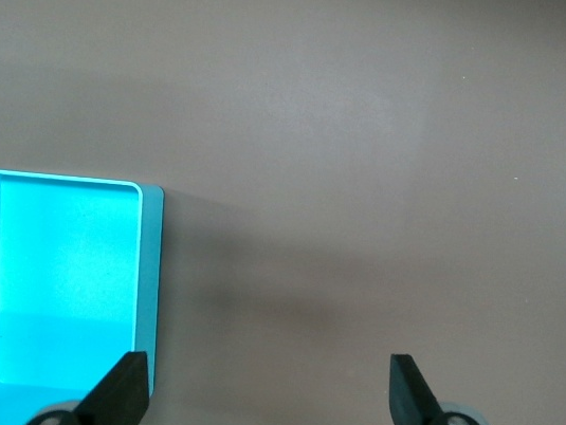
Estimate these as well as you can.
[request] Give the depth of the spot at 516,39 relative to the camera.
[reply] 52.2 centimeters
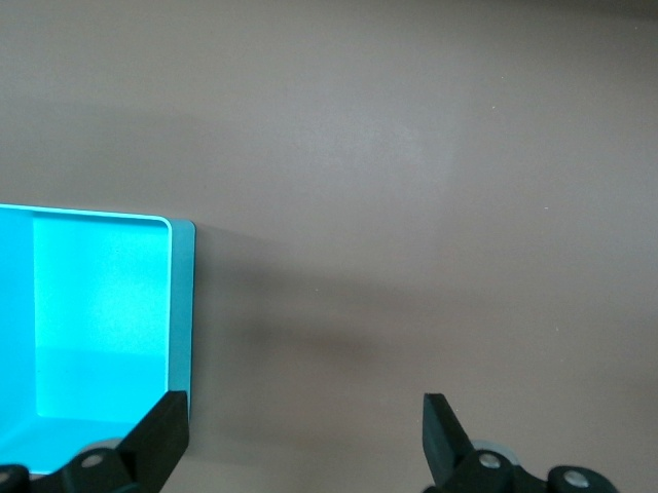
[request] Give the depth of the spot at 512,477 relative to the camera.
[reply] 9.8 centimeters
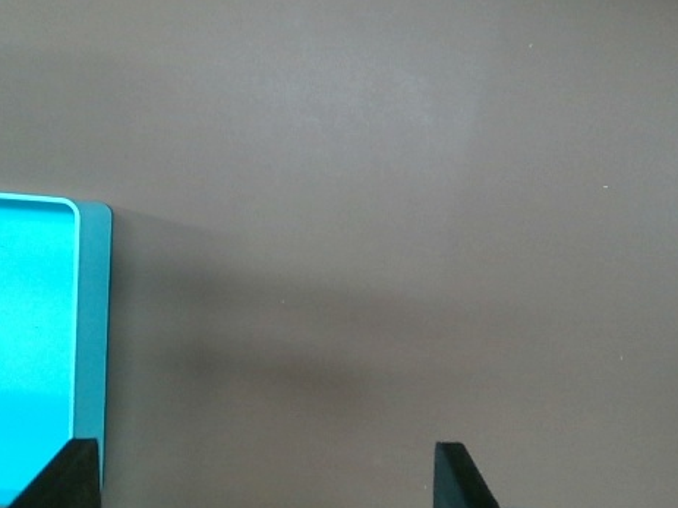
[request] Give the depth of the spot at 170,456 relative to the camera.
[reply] 57.4 centimeters
